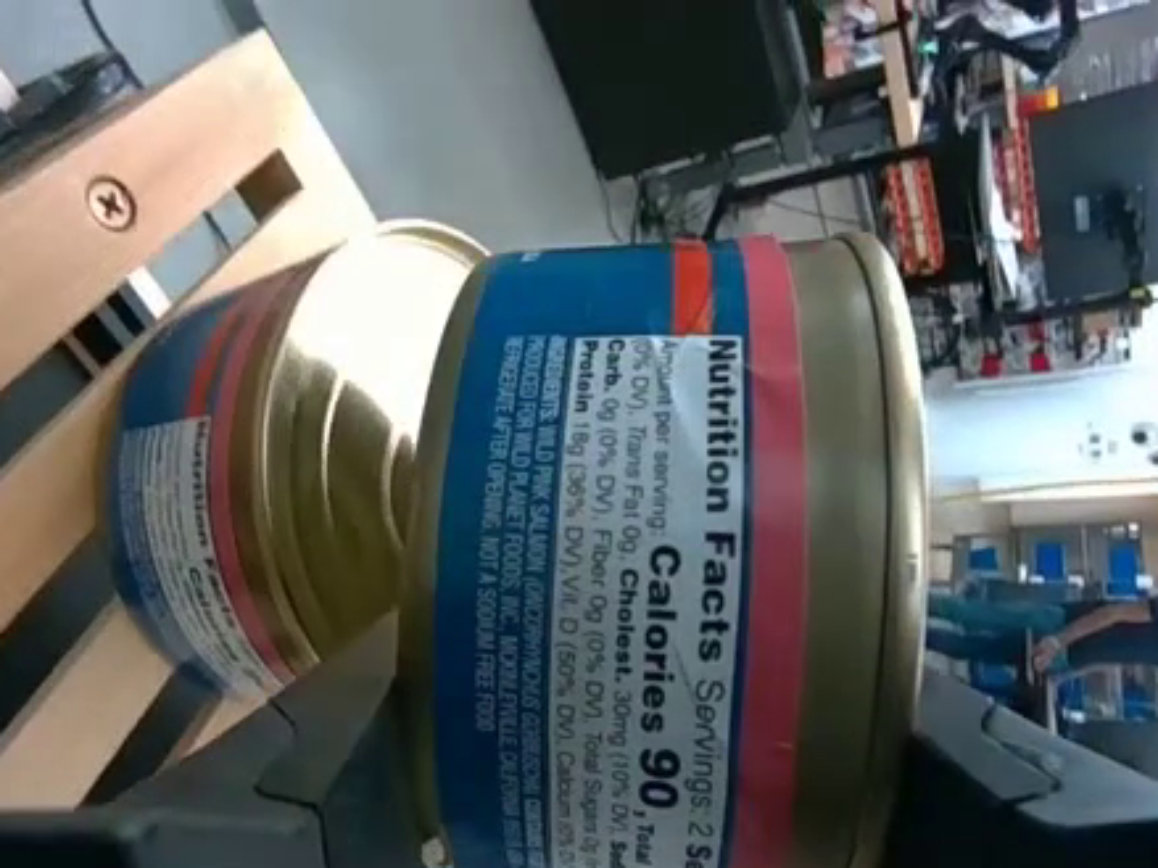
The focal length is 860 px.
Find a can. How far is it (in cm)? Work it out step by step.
Position in the image: (660, 602)
Edges: (407, 559), (920, 595)
Size in the image = √((920 − 407)² + (595 − 559)²) = 514 px
Physical size ≈ 4.6 cm
Distance from the camera = focal length × physical size / size in the image = 860 × 4.6 / 514 = 7.7 cm
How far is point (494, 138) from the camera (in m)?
2.050
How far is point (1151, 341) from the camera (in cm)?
522.2
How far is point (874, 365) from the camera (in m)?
0.078
